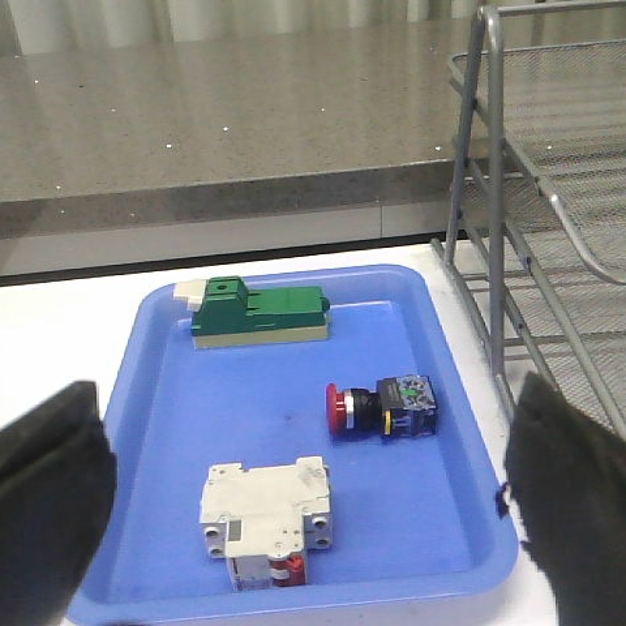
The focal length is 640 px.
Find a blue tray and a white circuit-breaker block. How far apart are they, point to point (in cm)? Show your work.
Blue tray: at (417, 528), depth ~ 39.8 cm
White circuit-breaker block: at (265, 515), depth ~ 37.0 cm
Gap across the image ~ 9.4 cm
Depth gap = 39.8 - 37.0 = 2.8 cm
Total distance = sqrt(gap across the image**2 + depth gap**2) = sqrt(9.4**2 + 2.8**2) = 9.8 cm
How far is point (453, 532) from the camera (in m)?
0.393
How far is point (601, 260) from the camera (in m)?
0.357
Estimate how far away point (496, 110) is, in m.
0.416
